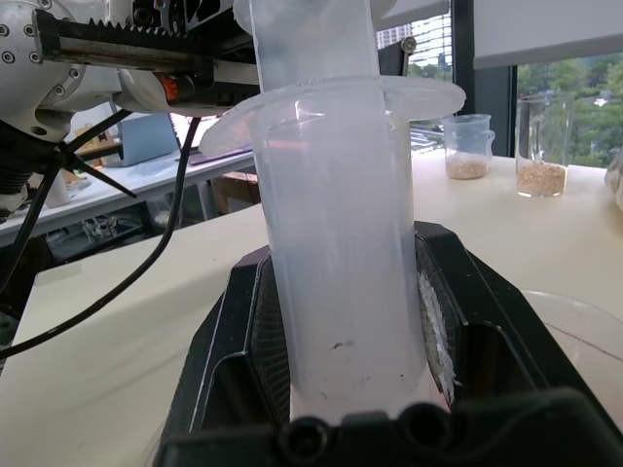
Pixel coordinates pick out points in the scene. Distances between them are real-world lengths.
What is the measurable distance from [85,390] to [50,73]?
0.674ft

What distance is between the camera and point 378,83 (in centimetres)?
7.5

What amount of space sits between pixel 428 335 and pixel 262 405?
3.6 centimetres

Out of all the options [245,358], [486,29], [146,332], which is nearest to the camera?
[245,358]

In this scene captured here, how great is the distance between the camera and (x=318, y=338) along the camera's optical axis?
81mm

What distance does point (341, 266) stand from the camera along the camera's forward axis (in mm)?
78

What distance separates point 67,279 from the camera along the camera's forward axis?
0.492m

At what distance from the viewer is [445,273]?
0.069 metres

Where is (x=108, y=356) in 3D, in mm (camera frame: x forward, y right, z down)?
(294, -153, 96)

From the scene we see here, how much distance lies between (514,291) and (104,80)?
0.698 feet

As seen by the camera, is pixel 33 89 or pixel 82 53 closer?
pixel 82 53

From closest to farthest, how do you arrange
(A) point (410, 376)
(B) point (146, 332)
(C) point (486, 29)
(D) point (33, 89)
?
(A) point (410, 376), (D) point (33, 89), (B) point (146, 332), (C) point (486, 29)

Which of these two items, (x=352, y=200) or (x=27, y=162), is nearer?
(x=352, y=200)

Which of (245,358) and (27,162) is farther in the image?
(27,162)

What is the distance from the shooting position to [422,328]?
8.3 cm

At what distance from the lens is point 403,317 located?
81 mm

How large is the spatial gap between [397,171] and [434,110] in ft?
0.066

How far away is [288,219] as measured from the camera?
80 mm

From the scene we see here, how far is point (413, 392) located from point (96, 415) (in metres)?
0.239

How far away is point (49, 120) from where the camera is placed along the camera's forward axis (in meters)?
0.213

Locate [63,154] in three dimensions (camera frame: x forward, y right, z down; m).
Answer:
(0.234, -0.149, -0.048)

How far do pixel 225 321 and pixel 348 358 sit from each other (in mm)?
28

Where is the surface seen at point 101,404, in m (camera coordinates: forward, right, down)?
(0.251, -0.136, 0.114)
